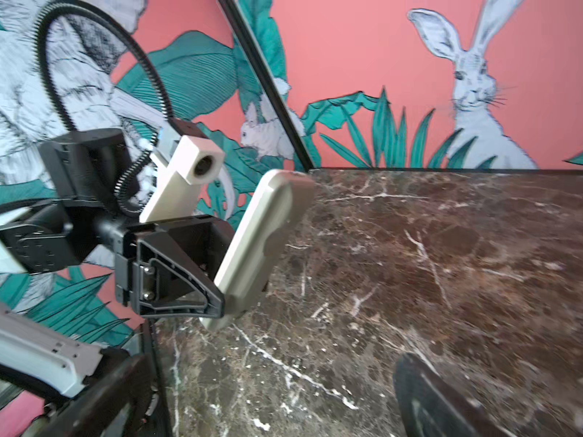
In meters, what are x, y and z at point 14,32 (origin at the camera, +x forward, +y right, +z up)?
(0.482, -0.589, 0.372)

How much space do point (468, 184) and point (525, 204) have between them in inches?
3.83

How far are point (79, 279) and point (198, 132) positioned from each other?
678mm

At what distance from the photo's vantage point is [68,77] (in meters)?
0.54

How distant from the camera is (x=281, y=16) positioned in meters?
0.65

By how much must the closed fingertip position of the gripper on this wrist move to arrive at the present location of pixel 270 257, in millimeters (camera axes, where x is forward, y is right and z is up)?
(74, -5, 28)

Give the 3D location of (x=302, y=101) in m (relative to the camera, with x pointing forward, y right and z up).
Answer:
(0.788, 0.032, 0.344)

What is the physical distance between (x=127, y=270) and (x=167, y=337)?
53.3cm

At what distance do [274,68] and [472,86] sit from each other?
1.755ft

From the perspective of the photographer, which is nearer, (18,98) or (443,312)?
(443,312)

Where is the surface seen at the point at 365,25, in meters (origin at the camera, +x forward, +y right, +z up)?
(0.533, 0.150, 0.372)

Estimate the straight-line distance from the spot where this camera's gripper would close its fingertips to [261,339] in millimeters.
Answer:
408

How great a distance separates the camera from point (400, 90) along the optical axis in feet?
1.85

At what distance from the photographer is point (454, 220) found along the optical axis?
45.5 centimetres

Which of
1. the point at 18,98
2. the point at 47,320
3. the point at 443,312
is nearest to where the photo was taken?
the point at 443,312

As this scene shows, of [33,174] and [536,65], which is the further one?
[33,174]

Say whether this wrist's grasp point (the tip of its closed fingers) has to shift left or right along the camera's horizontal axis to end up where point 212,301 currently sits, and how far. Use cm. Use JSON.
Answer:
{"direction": "left", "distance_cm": 4.6}

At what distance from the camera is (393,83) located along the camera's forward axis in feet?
1.86

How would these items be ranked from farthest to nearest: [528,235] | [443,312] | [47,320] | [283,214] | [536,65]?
1. [47,320]
2. [536,65]
3. [528,235]
4. [443,312]
5. [283,214]

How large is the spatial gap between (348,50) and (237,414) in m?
0.72

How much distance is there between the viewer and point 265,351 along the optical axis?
437 millimetres

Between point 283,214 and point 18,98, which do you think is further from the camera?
point 18,98

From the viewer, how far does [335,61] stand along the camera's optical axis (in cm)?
62.7

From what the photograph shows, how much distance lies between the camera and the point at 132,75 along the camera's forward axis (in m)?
0.61

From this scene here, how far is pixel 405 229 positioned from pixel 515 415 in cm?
28.7

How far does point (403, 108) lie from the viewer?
58.4 cm

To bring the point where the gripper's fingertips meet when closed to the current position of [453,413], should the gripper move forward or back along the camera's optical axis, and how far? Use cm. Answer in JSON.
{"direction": "back", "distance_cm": 2.6}
